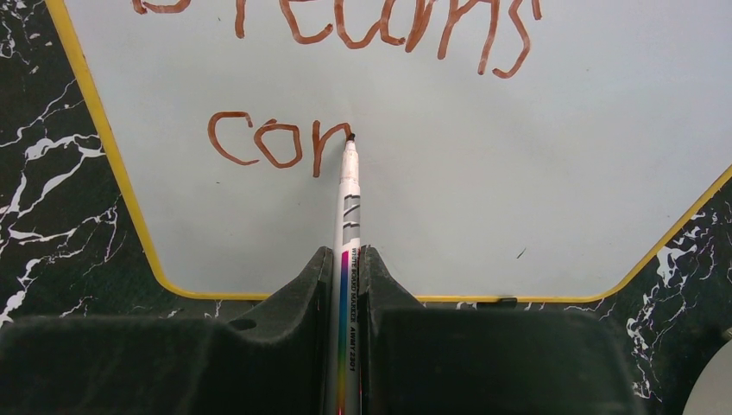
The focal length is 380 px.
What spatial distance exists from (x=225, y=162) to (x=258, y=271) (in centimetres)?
8.7

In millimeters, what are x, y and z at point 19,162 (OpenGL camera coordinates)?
(-257, 37, -274)

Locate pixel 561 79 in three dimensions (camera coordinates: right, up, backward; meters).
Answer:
(0.092, 0.062, -0.175)

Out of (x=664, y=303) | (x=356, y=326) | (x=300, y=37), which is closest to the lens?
(x=356, y=326)

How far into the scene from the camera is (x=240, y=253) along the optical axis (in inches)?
9.29

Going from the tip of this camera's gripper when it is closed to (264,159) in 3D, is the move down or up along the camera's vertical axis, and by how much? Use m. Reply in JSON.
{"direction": "up", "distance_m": 0.044}

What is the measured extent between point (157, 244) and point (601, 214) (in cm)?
27.8

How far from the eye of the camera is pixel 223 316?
0.927 ft

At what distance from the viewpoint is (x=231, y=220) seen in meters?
0.22

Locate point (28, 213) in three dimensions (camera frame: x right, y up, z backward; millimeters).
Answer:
(-247, -1, -270)

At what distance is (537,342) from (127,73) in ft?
0.61

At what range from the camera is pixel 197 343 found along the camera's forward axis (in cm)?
3.3

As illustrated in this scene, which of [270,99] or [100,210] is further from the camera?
[100,210]

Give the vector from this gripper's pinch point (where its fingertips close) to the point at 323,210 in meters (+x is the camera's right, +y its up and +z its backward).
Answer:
(-0.017, 0.018, -0.069)

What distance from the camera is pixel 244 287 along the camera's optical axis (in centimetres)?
25.8

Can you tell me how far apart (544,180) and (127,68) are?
21.6 centimetres

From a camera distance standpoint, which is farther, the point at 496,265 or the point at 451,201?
the point at 496,265

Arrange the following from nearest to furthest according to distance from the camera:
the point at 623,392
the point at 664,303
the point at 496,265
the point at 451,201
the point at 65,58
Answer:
the point at 623,392, the point at 451,201, the point at 496,265, the point at 65,58, the point at 664,303

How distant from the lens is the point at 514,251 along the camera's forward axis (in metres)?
0.26

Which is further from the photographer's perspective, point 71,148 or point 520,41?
point 71,148

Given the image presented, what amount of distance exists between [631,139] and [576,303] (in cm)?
18.8

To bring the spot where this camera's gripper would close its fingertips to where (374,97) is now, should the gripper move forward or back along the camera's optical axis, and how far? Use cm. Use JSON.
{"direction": "forward", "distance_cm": 2.4}

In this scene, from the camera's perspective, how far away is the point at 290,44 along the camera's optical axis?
155 mm

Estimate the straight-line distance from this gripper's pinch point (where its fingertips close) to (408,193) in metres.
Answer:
0.08

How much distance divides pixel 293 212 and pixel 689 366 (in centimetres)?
39.5

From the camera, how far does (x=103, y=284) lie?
0.891 ft

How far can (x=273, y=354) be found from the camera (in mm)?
47
